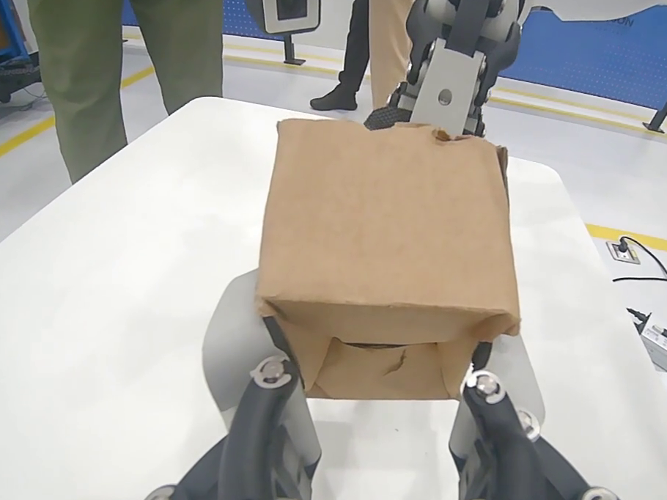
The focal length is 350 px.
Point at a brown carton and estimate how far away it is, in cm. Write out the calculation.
Location: (387, 270)
Edge pixels: (260, 254), (514, 270)
Apparent span = √((514 - 260)² + (270 - 254)²) = 255 px
Real span ≈ 7.2 cm
Depth = focal length · real span / apparent span = 350 · 7.2 / 255 = 9.9 cm
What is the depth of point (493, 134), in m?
2.28
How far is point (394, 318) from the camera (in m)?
0.10
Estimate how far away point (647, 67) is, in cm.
242.4
